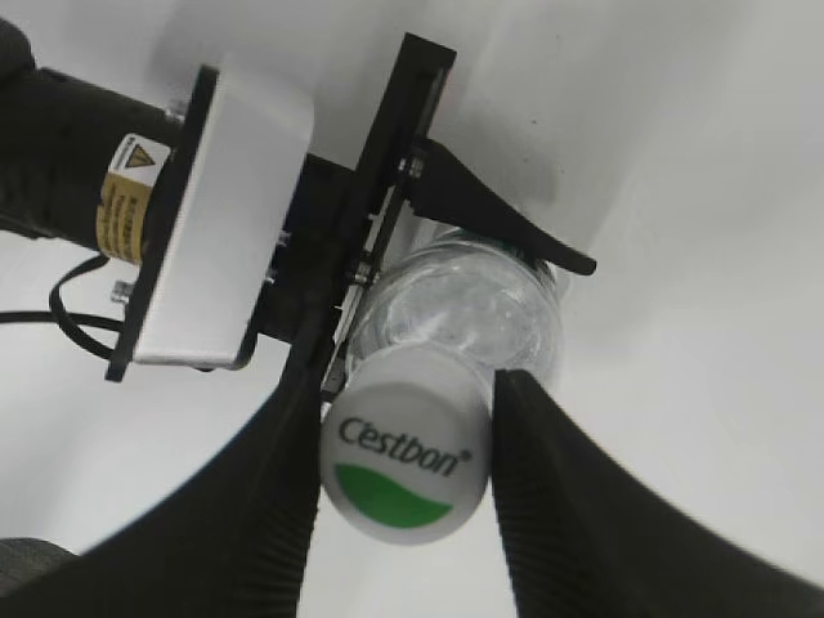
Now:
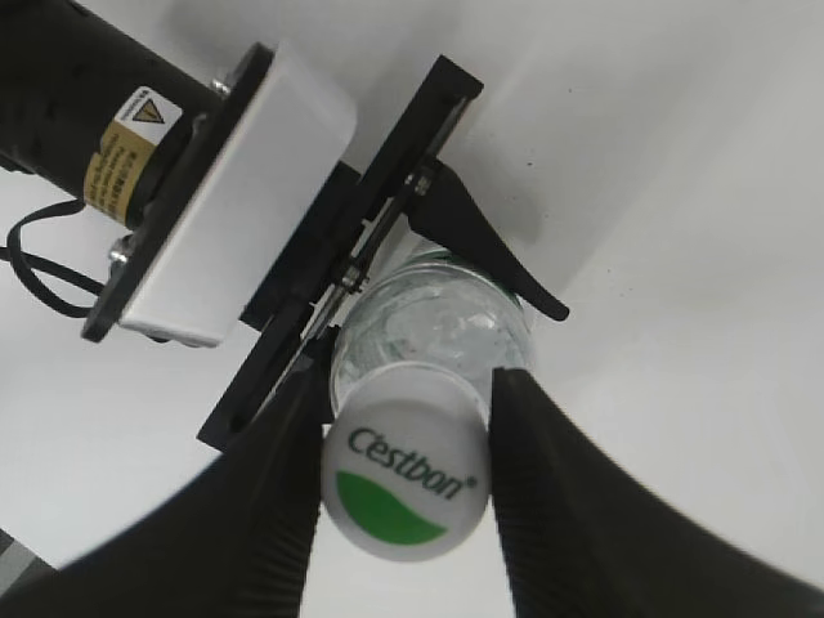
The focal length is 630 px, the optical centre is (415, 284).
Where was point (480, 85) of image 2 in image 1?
[453, 53]
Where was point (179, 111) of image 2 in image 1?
[167, 149]
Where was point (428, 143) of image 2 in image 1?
[415, 124]
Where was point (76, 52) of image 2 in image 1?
[62, 115]
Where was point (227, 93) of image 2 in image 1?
[182, 121]
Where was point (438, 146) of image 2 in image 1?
[426, 124]
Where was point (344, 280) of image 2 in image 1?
[357, 277]
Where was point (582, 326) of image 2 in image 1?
[617, 277]
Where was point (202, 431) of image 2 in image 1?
hidden
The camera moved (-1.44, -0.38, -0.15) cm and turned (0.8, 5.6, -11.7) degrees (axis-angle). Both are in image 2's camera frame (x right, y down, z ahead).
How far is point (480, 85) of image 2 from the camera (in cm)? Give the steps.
In image 1: (453, 53)
Lens distortion: small
Without the rotation = (453, 53) rotated by (-0.8, -5.6, 11.7) degrees = (436, 70)
Parallax in x = 436 − 480 = -44 px
Pixels from centre = 436 − 415 = 21 px
Depth = (focal length × move right − pixels from centre × move ahead) / parallax = (630 × (-1.44) − 21 × (-0.15)) / (-44) = (-907.2 − (-3.15)) / (-44) = -904.05 / (-44) = 20.5 cm
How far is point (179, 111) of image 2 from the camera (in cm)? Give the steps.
In image 1: (167, 149)
Lens distortion: small
Without the rotation = (167, 149) rotated by (-0.8, -5.6, 11.7) degrees = (128, 97)
Parallax in x = 128 − 179 = -51 px
Pixels from centre = 128 − 415 = -287 px
Depth = (focal length × move right − pixels from centre × move ahead) / parallax = (630 × (-1.44) − (-287) × (-0.15)) / (-51) = (-907.2 − 43.05) / (-51) = -950.25 / (-51) = 18.6 cm
